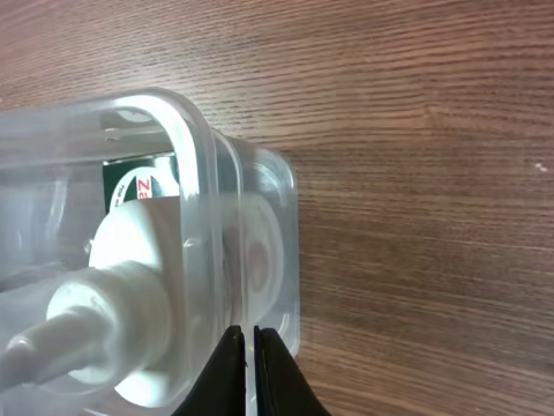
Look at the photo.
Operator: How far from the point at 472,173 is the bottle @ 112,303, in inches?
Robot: 5.6 inches
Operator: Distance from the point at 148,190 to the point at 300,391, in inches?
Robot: 5.5 inches
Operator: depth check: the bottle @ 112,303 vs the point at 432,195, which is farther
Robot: the point at 432,195
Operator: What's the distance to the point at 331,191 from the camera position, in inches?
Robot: 7.1 inches
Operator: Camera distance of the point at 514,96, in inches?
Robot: 5.9 inches
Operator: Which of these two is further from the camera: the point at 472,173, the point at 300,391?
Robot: the point at 472,173
